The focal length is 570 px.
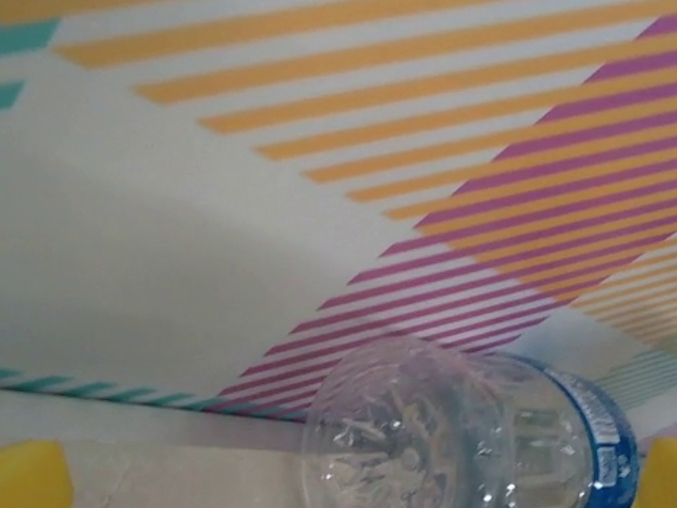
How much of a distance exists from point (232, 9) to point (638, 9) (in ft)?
0.251

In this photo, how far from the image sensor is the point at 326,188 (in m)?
0.123

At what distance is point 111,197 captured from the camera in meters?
0.109

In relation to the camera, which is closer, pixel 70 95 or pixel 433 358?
pixel 70 95

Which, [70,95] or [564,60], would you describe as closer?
[70,95]

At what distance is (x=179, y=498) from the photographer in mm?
143

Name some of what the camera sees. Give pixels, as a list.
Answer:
- single bottle (468, 457)

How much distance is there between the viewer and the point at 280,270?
5.49 inches

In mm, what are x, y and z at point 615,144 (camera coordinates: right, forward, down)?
(67, 137, -27)

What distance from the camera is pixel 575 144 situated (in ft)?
0.437

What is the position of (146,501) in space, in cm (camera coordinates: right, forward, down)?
(-4.6, 13.6, 5.9)

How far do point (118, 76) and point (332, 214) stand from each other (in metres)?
0.055

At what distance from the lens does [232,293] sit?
141mm

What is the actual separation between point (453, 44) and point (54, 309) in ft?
0.331

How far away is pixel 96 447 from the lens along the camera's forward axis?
0.136 meters

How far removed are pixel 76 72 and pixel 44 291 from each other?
0.055 meters

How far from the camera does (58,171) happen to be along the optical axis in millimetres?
101

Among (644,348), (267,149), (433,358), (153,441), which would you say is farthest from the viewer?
(644,348)
